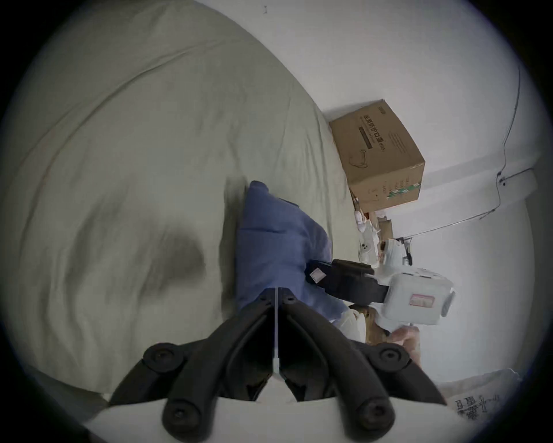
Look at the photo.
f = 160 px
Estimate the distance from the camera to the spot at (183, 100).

5.7in

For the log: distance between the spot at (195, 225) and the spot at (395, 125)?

46.7in

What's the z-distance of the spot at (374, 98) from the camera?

31.9in

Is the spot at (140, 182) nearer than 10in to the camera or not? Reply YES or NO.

YES

